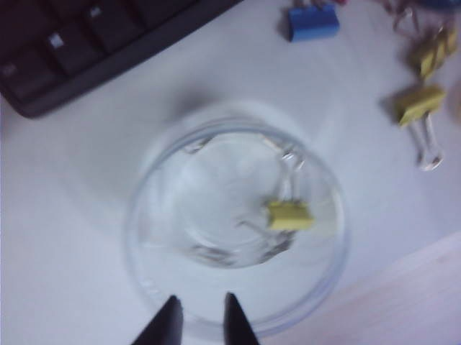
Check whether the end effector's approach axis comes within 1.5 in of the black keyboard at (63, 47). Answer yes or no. No
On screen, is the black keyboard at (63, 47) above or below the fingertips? Above
